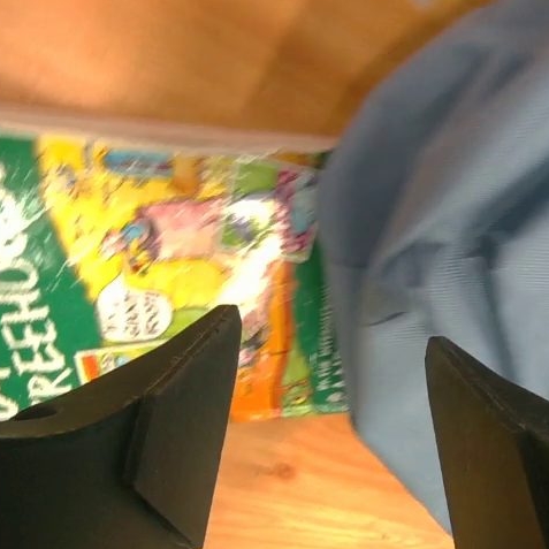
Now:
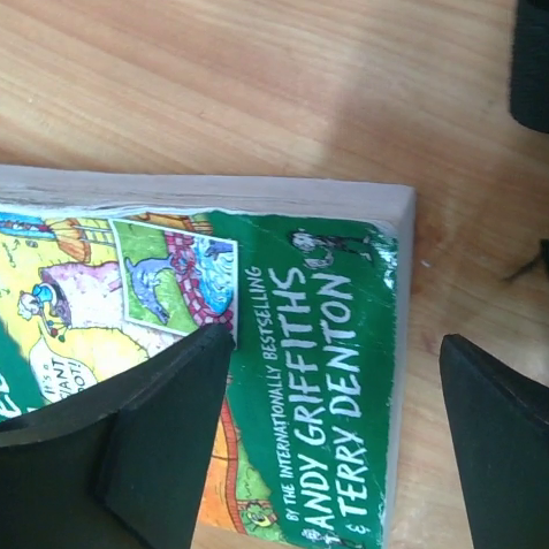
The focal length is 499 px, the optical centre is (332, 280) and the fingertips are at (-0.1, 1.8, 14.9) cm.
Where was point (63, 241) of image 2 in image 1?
[179, 178]
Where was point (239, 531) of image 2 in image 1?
[276, 416]
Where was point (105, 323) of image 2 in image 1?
[193, 254]
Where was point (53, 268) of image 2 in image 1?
[154, 205]
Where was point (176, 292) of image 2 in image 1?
[269, 220]
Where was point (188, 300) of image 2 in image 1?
[277, 225]
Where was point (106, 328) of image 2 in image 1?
[193, 258]
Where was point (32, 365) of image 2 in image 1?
[98, 305]
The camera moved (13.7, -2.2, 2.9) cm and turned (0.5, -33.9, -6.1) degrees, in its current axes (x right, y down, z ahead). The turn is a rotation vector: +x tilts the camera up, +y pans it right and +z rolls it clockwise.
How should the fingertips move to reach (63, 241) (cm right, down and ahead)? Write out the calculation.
Match in image 1: (179, 178)
Lens distortion: small
Corrected for the turn = (179, 178) rotated by (-0.5, 33.9, 6.1) degrees = (494, 183)
Shift in x = 494 - 63 = 431 px
Pixels from centre = 494 - 332 = 162 px
Depth = (focal length * move right - pixels from centre * move ahead) / shift = (499 * 13.7 - 162 * 2.9) / 431 = (6836.3 - 469.8) / 431 = 6366.5 / 431 = 14.8 cm
Right of the camera = (x - centre x) * depth / focal length = (63 - 332) * 14.8 / 499 = -8.0 cm
Down from the camera = (y - centre y) * depth / focal length = (241 - 280) * 14.8 / 499 = -1.2 cm
From the fingertips = (right, down, depth) - fingertips = (-8.0, -1.2, 14.8) - (-0.1, 1.8, 14.9) = (-7.9, -3.0, -0.1) cm
If I closed now, would that point be between the fingertips? no
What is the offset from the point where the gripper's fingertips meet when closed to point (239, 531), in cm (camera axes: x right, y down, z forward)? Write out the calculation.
Match in image 1: (276, 416)
Lens distortion: small
Corrected for the turn = (276, 416) rotated by (-0.5, 33.9, 6.1) degrees = (574, 446)
Shift in x = 574 - 239 = 335 px
Pixels from centre = 574 - 332 = 242 px
Depth = (focal length * move right - pixels from centre * move ahead) / shift = (499 * 13.7 - 242 * 2.9) / 335 = (6836.3 - 701.8) / 335 = 6134.5 / 335 = 18.3 cm
Right of the camera = (x - centre x) * depth / focal length = (239 - 332) * 18.3 / 499 = -3.4 cm
Down from the camera = (y - centre y) * depth / focal length = (531 - 280) * 18.3 / 499 = 9.2 cm
From the fingertips = (right, down, depth) - fingertips = (-3.4, 9.2, 18.3) - (-0.1, 1.8, 14.9) = (-3.3, 7.4, 3.4) cm
If I closed now, would that point be between the fingertips? no
